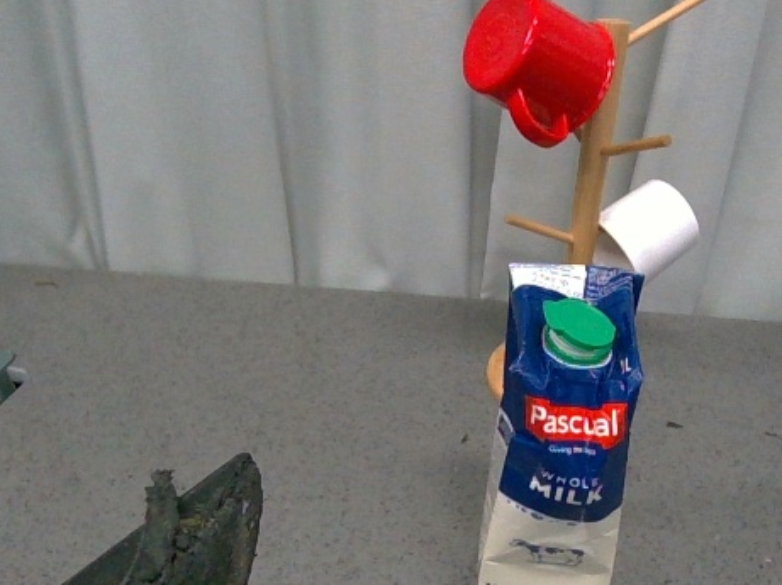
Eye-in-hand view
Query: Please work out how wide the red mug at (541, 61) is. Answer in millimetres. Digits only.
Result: 92
